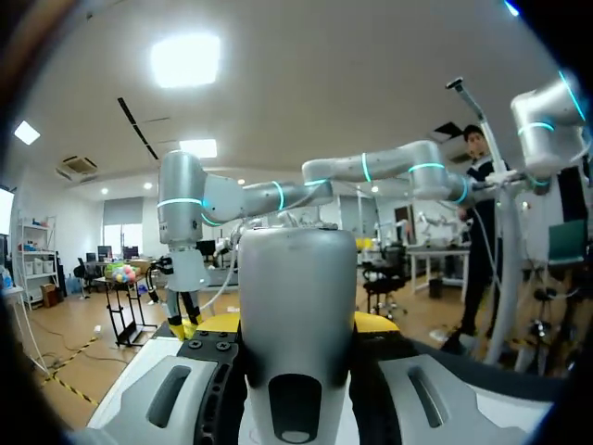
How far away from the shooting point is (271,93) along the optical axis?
178.8cm

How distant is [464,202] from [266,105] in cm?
225.8

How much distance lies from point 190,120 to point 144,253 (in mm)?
3454

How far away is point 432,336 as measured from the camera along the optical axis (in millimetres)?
1365

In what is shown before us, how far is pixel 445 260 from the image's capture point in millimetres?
2970

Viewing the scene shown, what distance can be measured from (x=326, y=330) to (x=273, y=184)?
1.779ft

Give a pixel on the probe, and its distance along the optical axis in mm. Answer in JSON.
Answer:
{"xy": [296, 306], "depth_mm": 67}

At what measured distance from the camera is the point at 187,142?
2.436 metres

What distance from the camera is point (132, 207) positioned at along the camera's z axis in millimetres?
3549

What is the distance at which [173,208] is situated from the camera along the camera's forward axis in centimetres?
30.8

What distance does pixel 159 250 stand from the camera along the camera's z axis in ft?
12.294

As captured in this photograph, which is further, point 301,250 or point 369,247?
point 369,247

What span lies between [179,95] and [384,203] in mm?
5256

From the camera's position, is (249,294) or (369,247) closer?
(249,294)

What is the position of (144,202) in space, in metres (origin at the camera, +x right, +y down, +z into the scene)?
(-3.889, -0.663, 3.686)

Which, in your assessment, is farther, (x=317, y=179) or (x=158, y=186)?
(x=317, y=179)

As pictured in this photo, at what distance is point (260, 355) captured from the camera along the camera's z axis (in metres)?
0.068

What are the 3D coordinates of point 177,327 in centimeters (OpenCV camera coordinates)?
(-25.7, 20.4, 31.1)
